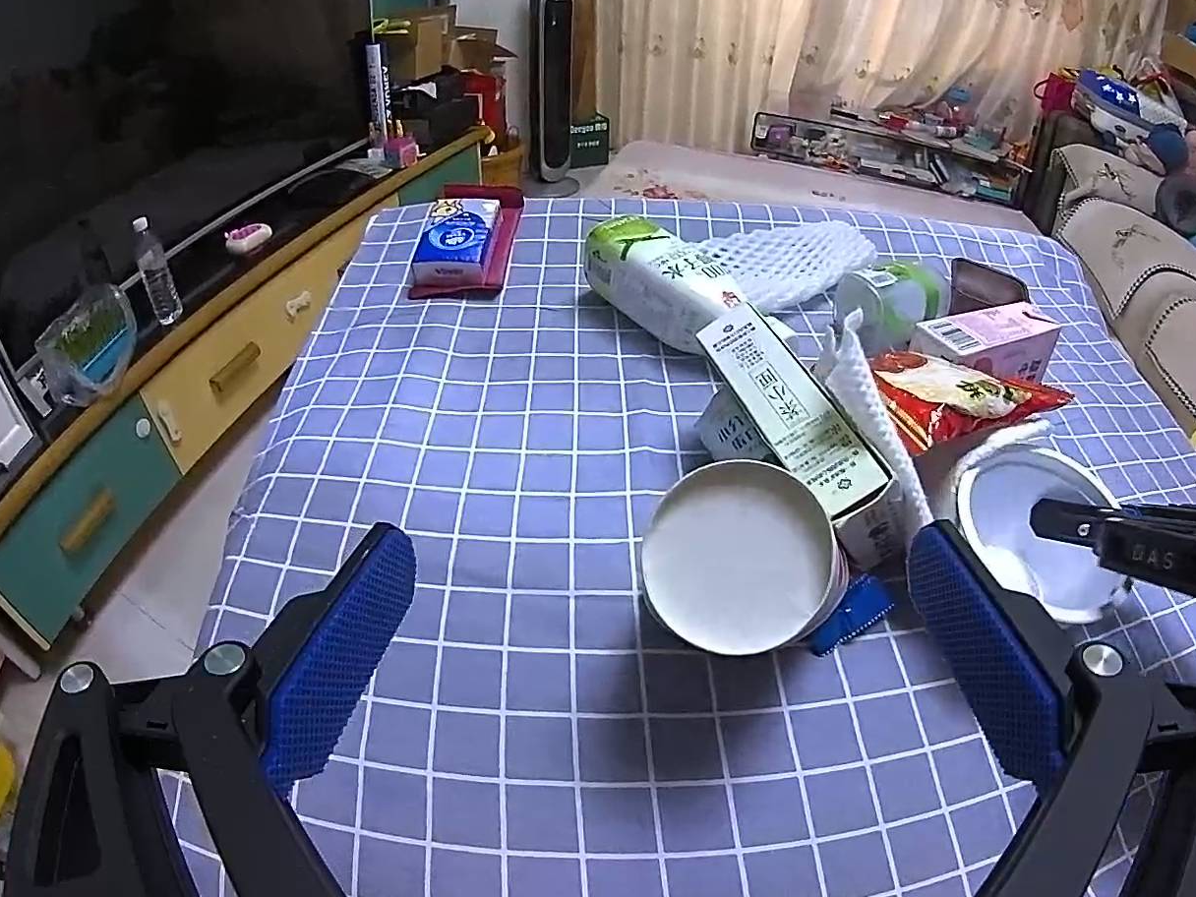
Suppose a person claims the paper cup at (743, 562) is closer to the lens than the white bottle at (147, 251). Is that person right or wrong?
Right

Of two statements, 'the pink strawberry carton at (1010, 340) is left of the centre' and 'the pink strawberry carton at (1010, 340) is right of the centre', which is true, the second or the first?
The second

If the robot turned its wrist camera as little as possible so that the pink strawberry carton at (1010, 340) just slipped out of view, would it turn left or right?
Left

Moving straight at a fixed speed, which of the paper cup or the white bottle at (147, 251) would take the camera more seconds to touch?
The white bottle

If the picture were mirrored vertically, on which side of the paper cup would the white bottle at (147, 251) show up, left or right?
Left

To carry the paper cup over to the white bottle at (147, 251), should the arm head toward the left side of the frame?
Yes

